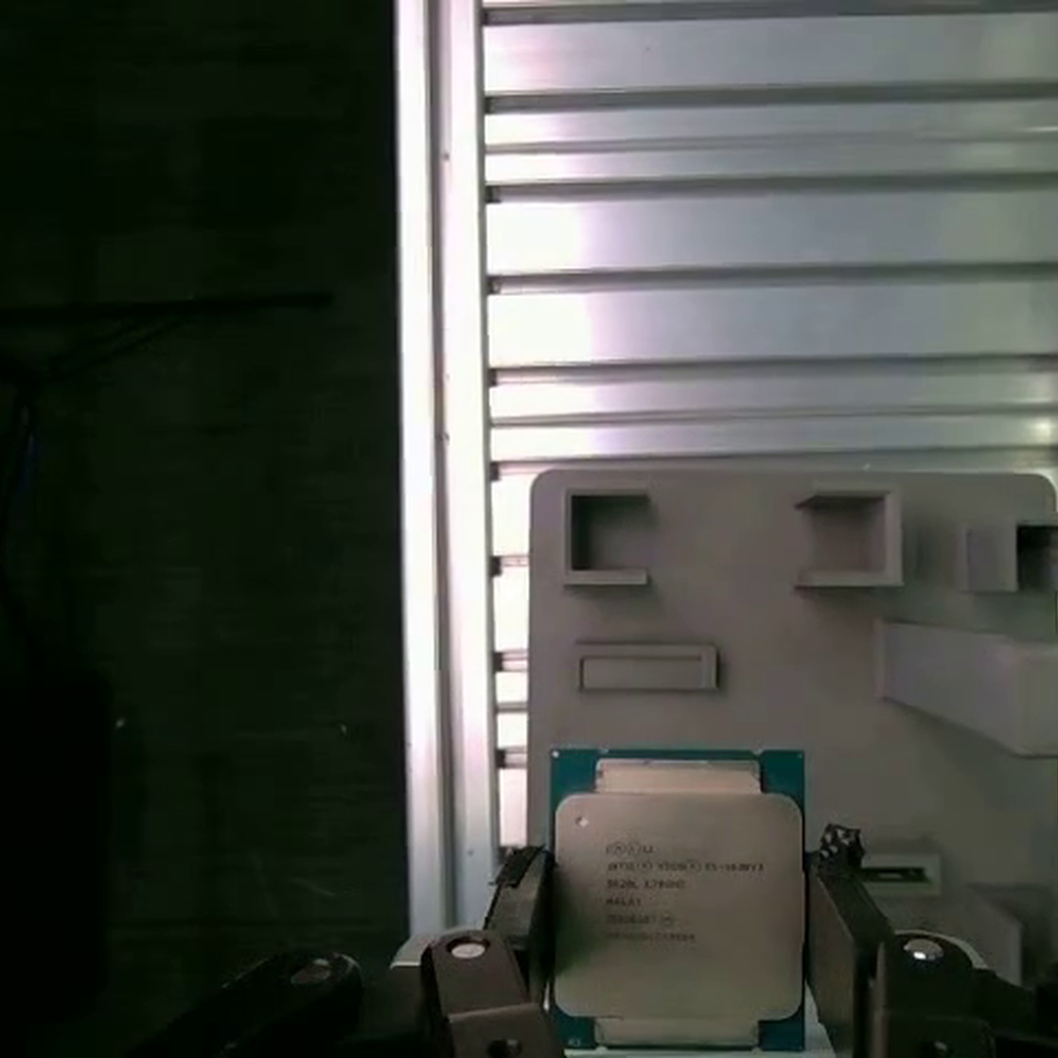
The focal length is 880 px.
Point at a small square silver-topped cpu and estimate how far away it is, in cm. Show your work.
Location: (682, 893)
Endpoints: (559, 900), (804, 903)
Apparent size = √((804 − 559)² + (903 − 900)²) = 245 px
Actual size ≈ 4.2 cm
Depth = focal length × actual size / apparent size = 880 × 4.2 / 245 = 15.1 cm
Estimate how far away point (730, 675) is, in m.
0.357
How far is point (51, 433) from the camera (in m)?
1.217
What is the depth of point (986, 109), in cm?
37.3
